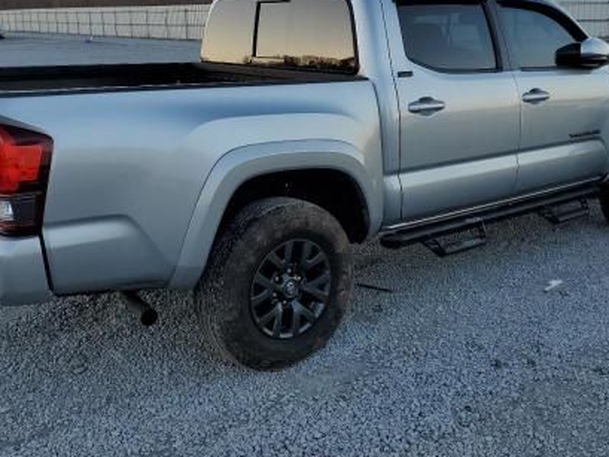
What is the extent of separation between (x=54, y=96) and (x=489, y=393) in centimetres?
229

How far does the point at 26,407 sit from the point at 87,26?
192 feet

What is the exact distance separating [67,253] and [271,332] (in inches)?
43.0

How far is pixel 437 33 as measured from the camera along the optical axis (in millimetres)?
4271

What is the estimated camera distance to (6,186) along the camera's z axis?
284 centimetres

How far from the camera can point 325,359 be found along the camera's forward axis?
3853 mm

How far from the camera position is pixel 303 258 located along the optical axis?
368 cm

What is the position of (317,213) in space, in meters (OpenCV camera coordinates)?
(0.07, -0.07, 3.64)

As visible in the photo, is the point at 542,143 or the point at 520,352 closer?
the point at 520,352

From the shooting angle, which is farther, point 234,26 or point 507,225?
point 507,225

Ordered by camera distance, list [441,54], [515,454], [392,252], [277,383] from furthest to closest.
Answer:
1. [392,252]
2. [441,54]
3. [277,383]
4. [515,454]

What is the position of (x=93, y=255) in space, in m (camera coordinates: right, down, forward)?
(-0.86, 0.11, 3.05)

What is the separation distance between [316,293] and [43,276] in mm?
1339

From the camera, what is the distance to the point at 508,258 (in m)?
5.30

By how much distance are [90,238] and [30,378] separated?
106cm

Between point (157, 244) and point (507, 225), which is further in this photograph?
point (507, 225)

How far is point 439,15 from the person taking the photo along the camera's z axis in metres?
4.33

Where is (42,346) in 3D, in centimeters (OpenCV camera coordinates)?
(-139, 62, 403)

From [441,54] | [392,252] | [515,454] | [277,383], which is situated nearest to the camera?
[515,454]

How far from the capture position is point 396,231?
13.8 ft

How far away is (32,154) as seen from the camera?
281cm

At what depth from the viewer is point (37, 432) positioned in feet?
10.6

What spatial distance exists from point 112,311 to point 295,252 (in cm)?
137
